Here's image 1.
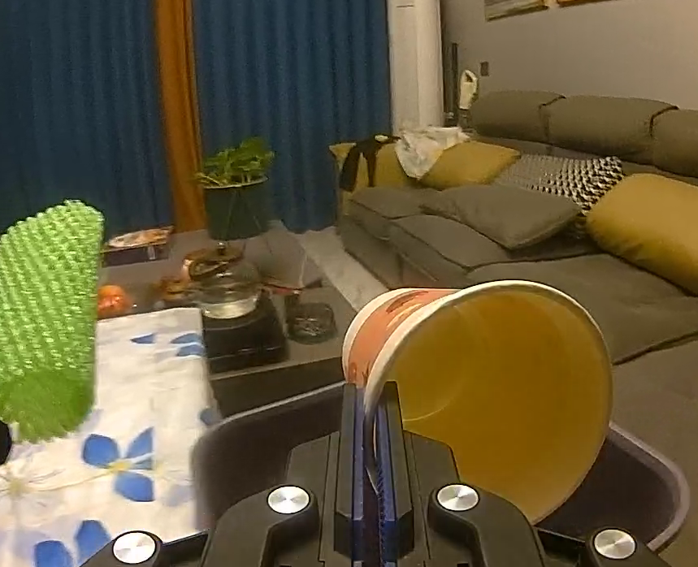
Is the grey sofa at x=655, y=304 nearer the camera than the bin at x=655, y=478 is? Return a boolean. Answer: False
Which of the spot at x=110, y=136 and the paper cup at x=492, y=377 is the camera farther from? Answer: spot at x=110, y=136
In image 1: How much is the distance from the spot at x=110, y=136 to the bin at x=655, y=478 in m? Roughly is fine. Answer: 3.4
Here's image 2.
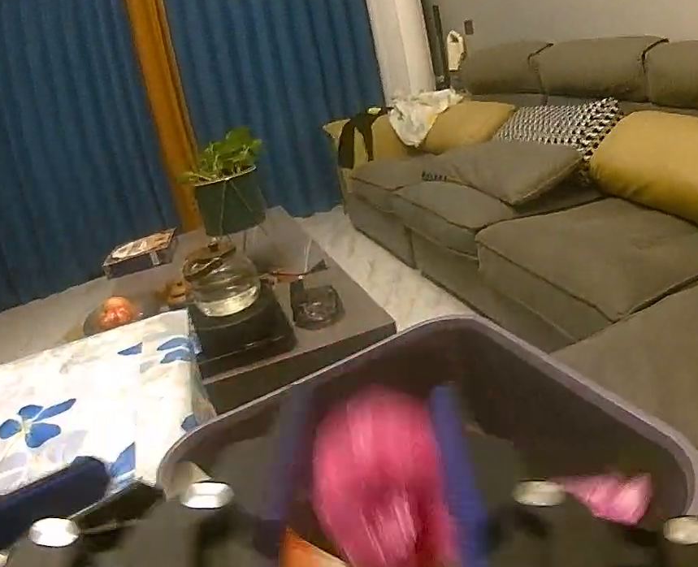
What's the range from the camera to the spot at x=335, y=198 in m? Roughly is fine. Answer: 3.5
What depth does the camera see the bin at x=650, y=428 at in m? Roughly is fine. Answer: 0.2
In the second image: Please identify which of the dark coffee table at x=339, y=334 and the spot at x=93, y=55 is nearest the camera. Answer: dark coffee table at x=339, y=334
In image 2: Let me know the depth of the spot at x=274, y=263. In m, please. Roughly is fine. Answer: 1.4
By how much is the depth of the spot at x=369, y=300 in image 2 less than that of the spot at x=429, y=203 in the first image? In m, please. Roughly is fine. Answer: 1.0
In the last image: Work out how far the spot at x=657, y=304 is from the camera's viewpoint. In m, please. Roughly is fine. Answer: 0.9
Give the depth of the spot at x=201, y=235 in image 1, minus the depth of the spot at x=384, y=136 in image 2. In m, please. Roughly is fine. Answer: -0.7
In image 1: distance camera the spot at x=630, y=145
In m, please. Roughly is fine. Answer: 1.7
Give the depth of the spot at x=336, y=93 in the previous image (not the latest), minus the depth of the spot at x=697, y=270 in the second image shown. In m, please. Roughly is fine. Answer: 2.4
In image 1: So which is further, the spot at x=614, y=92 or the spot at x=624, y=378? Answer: spot at x=614, y=92
